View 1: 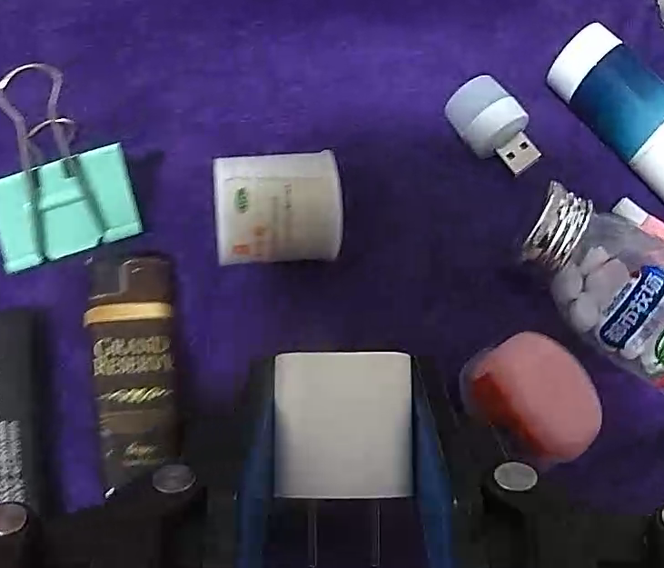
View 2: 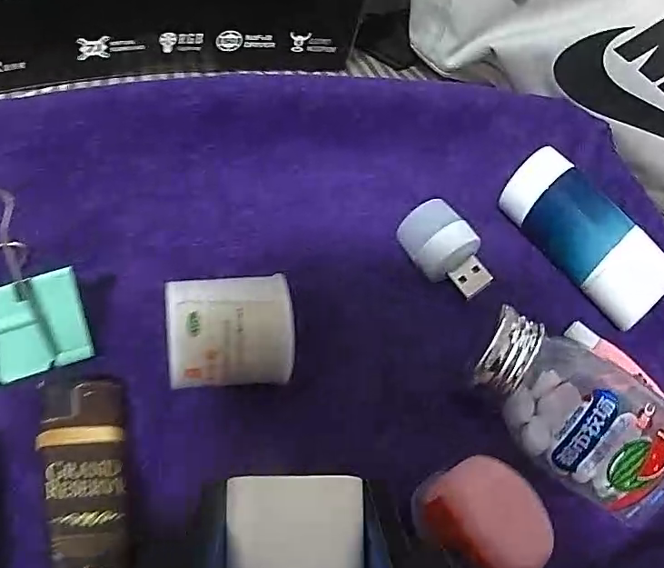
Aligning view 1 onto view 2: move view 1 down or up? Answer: down
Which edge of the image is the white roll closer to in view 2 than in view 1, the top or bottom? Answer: bottom
